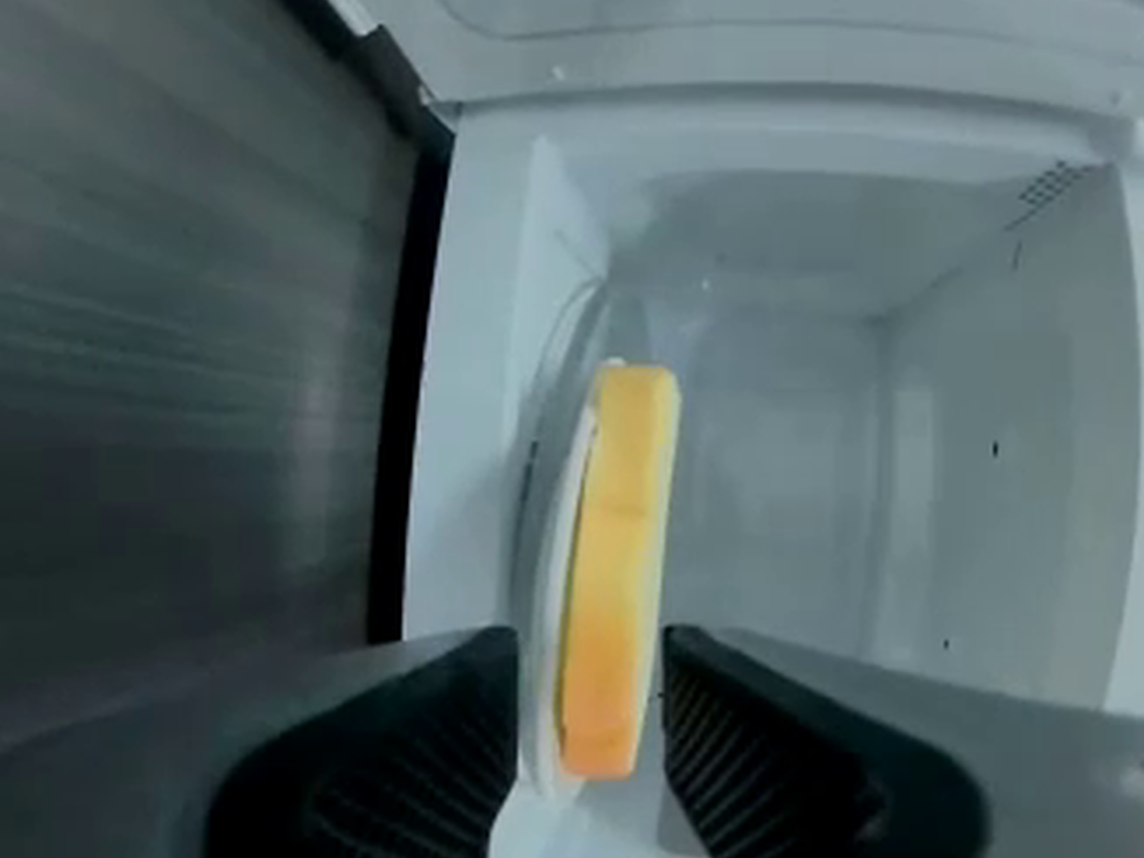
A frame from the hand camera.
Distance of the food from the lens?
Somewhere near 12.3 cm.

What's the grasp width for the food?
Looks like 2.3 cm.

